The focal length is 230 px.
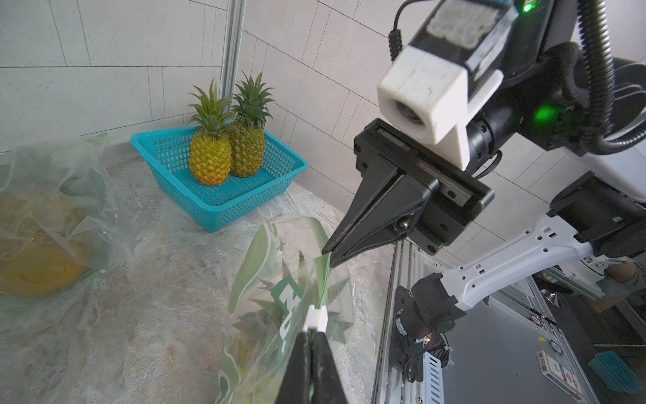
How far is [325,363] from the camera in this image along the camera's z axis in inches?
2.91

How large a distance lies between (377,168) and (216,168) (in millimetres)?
473

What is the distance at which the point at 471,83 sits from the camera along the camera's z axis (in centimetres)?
9.2

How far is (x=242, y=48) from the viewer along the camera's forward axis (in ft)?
2.201

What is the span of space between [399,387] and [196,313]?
38.7cm

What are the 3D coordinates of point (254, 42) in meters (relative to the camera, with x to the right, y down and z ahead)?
(-0.171, -0.456, 0.652)

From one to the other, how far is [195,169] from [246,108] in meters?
0.181

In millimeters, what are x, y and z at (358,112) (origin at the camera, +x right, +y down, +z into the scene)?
(127, -266, 649)

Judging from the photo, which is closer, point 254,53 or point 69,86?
point 69,86

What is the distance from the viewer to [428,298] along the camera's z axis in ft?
1.427

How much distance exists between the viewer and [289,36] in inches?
24.35

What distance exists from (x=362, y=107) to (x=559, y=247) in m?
0.501

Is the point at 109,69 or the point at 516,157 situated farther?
the point at 516,157

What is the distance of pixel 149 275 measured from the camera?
0.391 m

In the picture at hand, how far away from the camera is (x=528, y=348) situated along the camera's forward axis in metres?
0.618

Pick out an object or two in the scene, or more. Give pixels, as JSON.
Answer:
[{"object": "bag", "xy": [251, 266]}, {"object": "green zip strip", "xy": [323, 276]}]

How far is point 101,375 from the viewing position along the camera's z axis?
288 mm

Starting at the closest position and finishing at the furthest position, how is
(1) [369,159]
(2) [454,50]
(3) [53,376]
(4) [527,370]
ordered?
(2) [454,50]
(1) [369,159]
(3) [53,376]
(4) [527,370]
